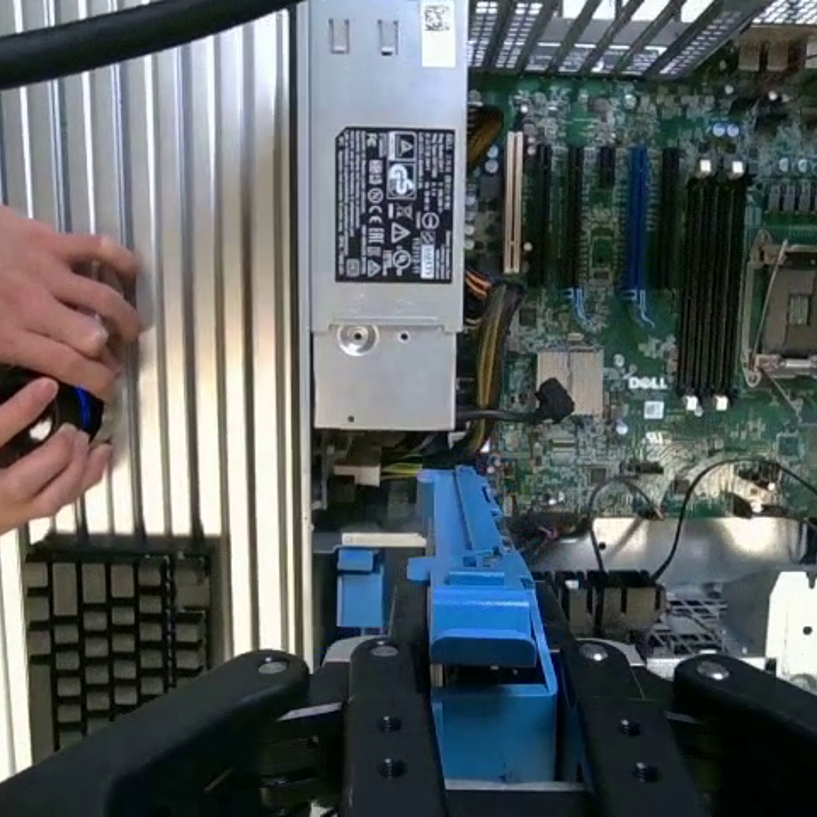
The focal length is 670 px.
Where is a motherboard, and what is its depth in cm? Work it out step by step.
Location: (712, 237)
Opposite edges: (709, 70), (709, 462)
Apparent span = 462 - 70 = 392 px
Physical span: about 25.6 cm
Distance from the camera = focal length * physical span / apparent span = 670 * 25.6 / 392 = 43.8 cm
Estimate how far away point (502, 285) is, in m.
0.36
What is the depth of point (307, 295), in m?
0.29
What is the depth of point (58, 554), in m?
0.45
